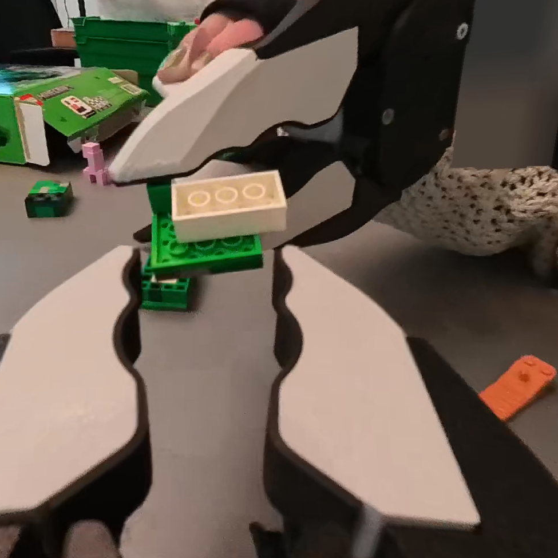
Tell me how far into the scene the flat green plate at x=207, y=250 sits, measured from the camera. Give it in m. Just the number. 0.132
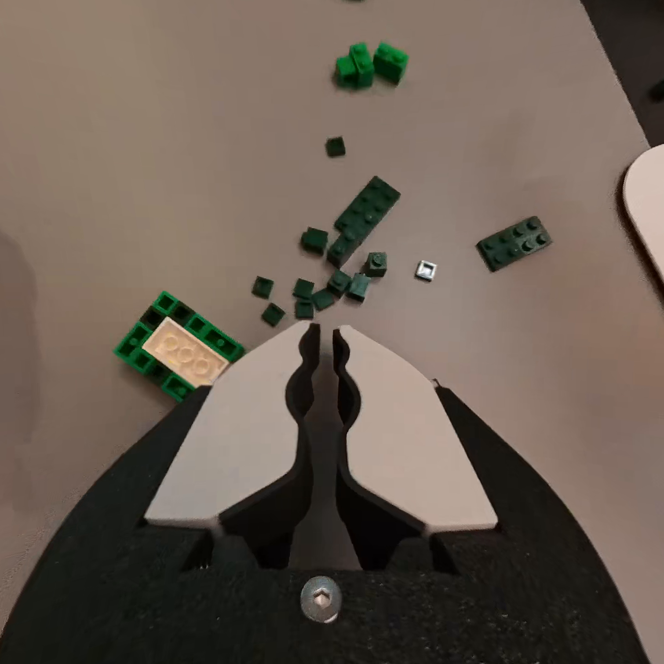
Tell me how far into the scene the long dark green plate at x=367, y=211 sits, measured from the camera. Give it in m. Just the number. 0.172
